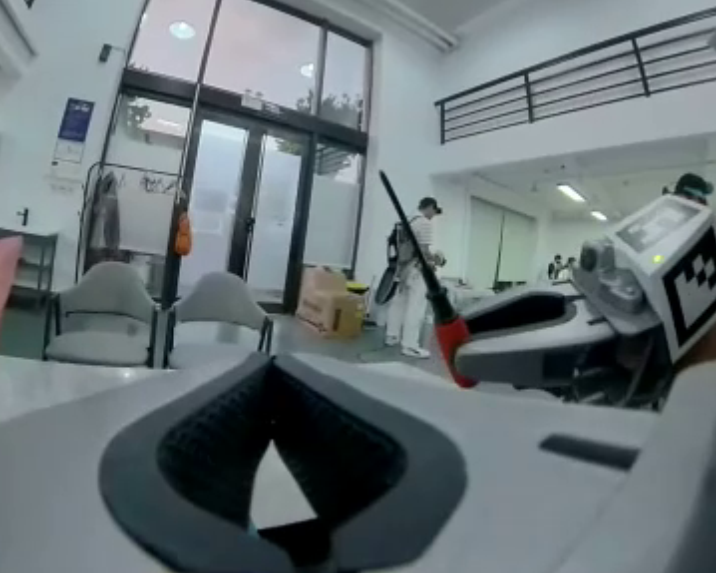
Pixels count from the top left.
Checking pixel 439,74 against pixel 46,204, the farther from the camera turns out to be pixel 439,74.
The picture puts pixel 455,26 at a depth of 413 centimeters.
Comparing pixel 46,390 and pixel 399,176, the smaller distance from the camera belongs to pixel 46,390.
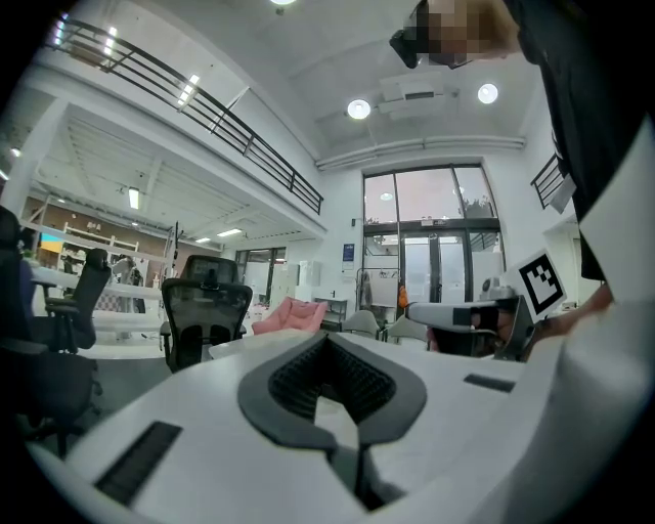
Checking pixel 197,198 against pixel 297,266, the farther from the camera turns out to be pixel 297,266.
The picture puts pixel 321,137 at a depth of 411 centimeters.
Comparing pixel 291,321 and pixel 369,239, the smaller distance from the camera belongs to pixel 291,321.
